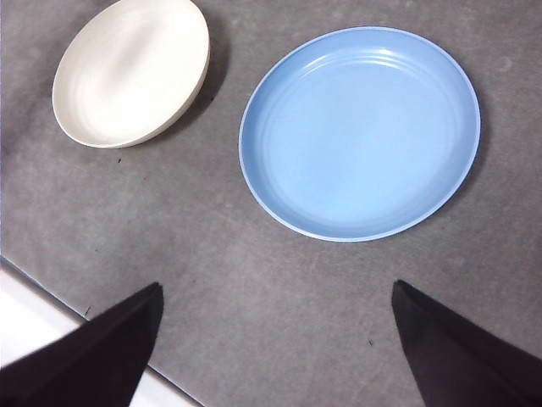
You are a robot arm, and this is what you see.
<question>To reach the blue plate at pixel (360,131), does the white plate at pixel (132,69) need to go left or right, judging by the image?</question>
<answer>right</answer>
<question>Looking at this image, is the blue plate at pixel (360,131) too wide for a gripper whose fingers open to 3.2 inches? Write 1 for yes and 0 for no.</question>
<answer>1</answer>
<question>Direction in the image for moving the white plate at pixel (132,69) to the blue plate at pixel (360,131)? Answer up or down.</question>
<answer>down</answer>
